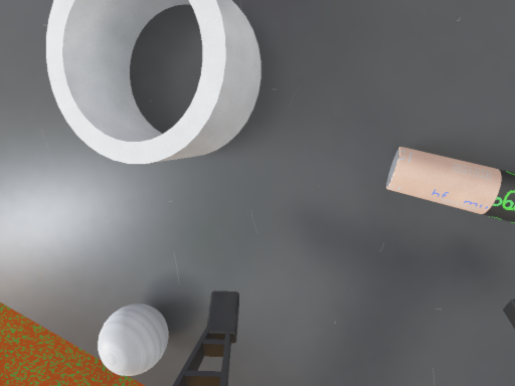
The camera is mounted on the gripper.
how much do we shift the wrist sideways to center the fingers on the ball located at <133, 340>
Taken left-right from the claw, the ball located at <133, 340> is located 4.7 in left.
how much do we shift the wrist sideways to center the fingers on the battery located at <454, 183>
Taken left-right from the claw, the battery located at <454, 183> is located 1.5 in right.
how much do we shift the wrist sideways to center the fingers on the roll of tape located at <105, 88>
Taken left-right from the claw, the roll of tape located at <105, 88> is located 5.2 in left.
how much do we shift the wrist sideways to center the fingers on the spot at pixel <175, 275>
Taken left-right from the claw, the spot at pixel <175, 275> is located 4.0 in left.
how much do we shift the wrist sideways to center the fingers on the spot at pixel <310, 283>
Taken left-right from the claw, the spot at pixel <310, 283> is located 0.6 in left.
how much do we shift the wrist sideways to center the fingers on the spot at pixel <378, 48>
Taken left-right from the claw, the spot at pixel <378, 48> is located 0.5 in right.
